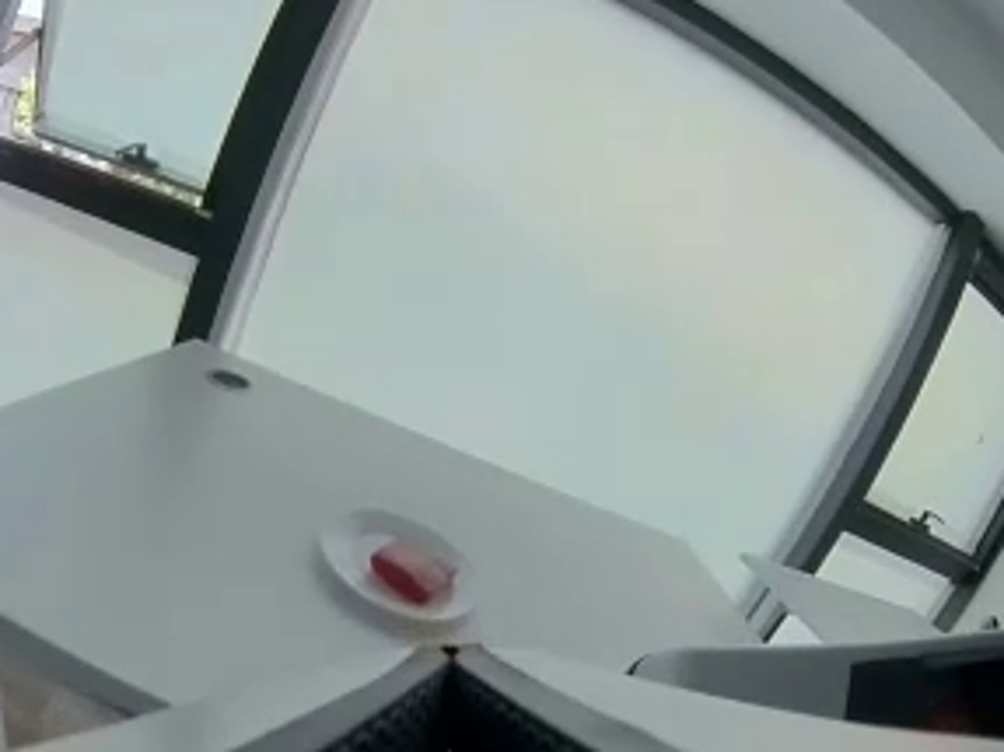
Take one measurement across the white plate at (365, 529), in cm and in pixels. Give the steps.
True size: about 14.0 cm
Edge pixels: (328, 527), (469, 605)
Size in pixels = sqrt((469 - 328)^2 + (605 - 527)^2) = 161 px
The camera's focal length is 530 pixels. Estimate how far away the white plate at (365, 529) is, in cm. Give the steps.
Depth = focal length * true size / size in pixels = 530 * 14.0 / 161 = 46.1 cm
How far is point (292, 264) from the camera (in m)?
1.08
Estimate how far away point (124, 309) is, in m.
1.07
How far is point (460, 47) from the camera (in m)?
0.98
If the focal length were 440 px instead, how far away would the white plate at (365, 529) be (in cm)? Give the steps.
Depth = focal length * true size / size in pixels = 440 * 14.0 / 161 = 38.3 cm
